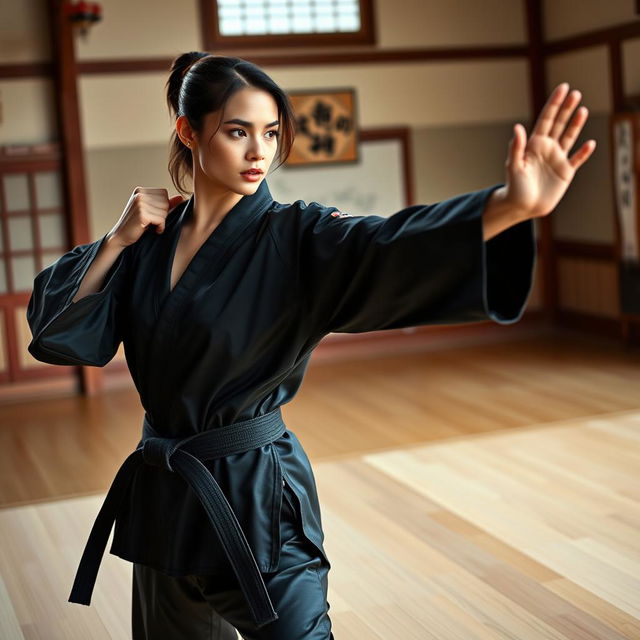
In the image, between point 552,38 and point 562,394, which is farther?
point 552,38

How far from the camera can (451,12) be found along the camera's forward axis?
6977 mm

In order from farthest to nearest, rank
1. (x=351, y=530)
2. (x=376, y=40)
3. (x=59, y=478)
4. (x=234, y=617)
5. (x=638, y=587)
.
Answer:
(x=376, y=40)
(x=59, y=478)
(x=351, y=530)
(x=638, y=587)
(x=234, y=617)

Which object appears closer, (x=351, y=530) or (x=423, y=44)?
(x=351, y=530)

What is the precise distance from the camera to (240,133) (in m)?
1.66

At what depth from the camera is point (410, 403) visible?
5469mm

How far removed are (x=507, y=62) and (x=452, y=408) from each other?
309cm

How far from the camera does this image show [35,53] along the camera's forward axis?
6.16m

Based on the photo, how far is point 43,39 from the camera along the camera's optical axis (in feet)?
20.2

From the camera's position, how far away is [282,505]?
1.73 metres

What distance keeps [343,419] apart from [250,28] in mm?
2924

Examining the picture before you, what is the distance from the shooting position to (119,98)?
638 centimetres

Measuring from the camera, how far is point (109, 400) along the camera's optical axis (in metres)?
6.08

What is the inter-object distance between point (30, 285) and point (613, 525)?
4198 millimetres

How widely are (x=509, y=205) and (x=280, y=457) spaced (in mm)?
682

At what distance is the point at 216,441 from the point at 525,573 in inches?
63.9

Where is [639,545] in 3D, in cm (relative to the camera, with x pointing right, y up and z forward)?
(102, -72, 316)

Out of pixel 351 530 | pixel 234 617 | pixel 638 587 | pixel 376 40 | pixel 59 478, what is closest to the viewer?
pixel 234 617

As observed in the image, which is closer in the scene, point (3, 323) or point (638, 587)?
point (638, 587)

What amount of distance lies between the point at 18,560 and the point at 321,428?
1.94m

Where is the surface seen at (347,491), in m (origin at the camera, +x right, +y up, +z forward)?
(0.11, -0.68, 3.95)

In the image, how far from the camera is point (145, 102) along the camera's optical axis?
6.43 meters

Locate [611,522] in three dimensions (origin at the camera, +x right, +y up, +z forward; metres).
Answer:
(0.99, -0.69, 3.38)
